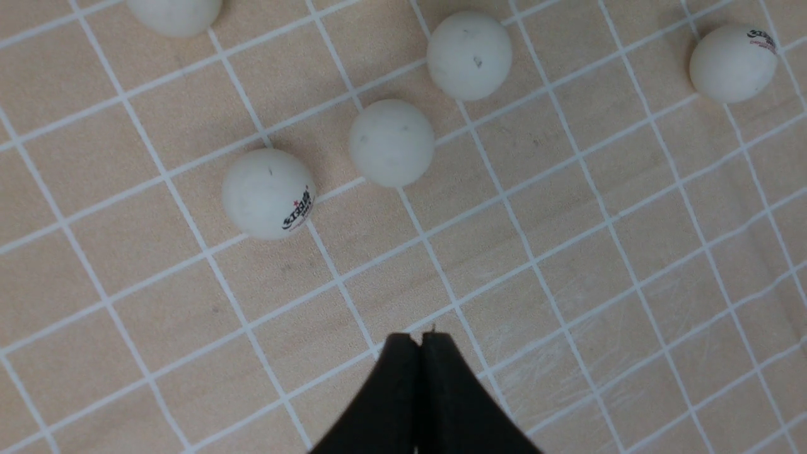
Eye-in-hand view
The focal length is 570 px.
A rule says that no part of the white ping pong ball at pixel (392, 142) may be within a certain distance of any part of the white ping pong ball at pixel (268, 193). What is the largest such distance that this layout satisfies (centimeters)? 2
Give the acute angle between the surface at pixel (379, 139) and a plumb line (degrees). 71
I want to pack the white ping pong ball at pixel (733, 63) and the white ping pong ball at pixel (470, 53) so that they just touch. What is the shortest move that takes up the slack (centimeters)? 11
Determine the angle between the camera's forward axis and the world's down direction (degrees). 12
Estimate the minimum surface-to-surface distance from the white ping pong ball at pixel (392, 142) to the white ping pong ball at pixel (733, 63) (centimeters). 15
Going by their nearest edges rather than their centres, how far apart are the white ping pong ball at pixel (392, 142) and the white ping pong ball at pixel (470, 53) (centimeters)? 2
